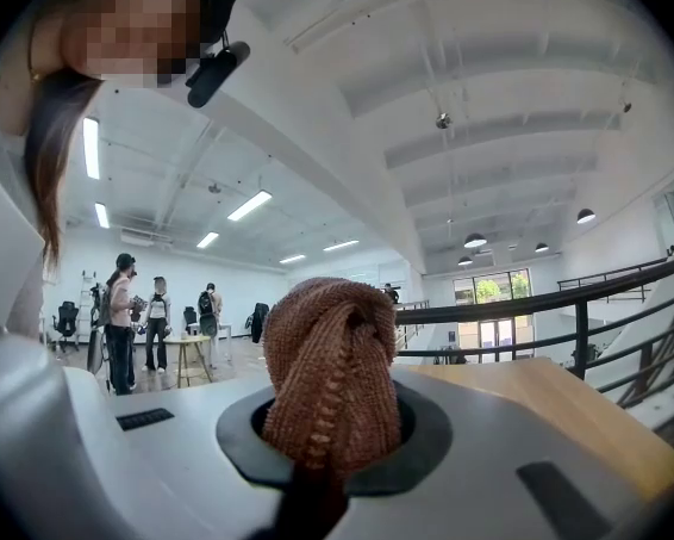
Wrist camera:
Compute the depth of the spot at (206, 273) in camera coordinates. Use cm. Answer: 579.2 cm
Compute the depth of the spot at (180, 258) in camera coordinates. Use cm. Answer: 510.2 cm
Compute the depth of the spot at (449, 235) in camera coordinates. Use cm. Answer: 589.6 cm
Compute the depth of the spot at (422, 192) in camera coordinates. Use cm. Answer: 423.5 cm
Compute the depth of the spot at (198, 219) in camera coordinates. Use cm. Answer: 460.0 cm
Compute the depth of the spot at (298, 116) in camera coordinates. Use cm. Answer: 118.5 cm
